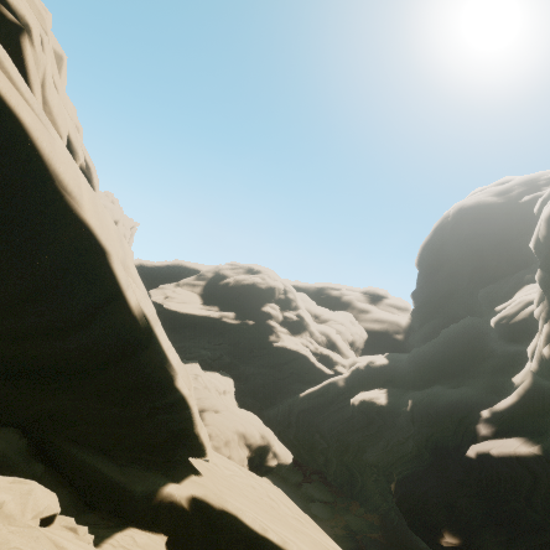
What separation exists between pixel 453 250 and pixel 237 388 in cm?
4938

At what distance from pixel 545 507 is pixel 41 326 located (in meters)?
27.5

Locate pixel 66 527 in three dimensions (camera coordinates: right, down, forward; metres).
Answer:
(-2.54, 3.07, 4.71)

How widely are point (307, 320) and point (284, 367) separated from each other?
10.1m

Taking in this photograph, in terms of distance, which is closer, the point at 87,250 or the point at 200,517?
the point at 87,250

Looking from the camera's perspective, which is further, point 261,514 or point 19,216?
point 261,514

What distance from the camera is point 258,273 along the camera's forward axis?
63966mm

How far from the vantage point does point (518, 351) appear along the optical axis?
127 feet

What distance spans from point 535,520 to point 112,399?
89.6 ft

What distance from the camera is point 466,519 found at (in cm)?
2578

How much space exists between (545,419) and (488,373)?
48.5 ft

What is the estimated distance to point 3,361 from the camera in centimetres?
766

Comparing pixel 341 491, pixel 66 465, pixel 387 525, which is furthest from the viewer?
pixel 341 491

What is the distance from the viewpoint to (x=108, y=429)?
925 cm

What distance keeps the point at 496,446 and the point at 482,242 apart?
1838 inches

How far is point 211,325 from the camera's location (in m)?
52.7

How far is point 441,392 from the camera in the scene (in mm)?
39278

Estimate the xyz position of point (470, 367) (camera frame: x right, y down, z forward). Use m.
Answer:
(21.36, 10.23, 43.83)

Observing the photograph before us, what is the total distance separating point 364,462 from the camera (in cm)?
4263

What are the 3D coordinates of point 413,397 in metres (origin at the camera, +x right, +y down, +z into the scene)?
(14.62, 13.05, 42.21)

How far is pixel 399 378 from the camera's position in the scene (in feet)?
168

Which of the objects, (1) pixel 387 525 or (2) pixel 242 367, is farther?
(2) pixel 242 367

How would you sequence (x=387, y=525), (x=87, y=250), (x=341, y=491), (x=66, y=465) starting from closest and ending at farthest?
(x=87, y=250)
(x=66, y=465)
(x=387, y=525)
(x=341, y=491)
